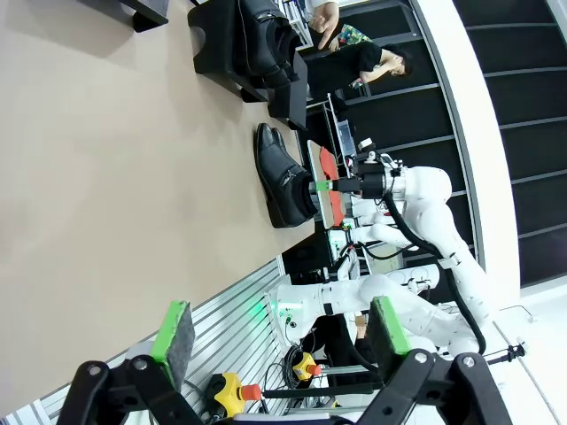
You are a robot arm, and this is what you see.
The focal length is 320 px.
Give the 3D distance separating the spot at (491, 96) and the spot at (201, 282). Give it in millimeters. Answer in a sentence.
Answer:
The direct distance between the spot at (491, 96) and the spot at (201, 282) works out to 4969 millimeters.
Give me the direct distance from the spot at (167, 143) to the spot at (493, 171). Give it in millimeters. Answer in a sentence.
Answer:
Measured point to point, the spot at (167, 143) and the spot at (493, 171) are 4806 millimeters apart.
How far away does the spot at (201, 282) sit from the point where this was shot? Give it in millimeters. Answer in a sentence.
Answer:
The picture puts the spot at (201, 282) at a depth of 457 millimeters.
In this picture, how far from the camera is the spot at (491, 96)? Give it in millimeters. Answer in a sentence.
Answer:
The picture puts the spot at (491, 96) at a depth of 3792 millimeters.
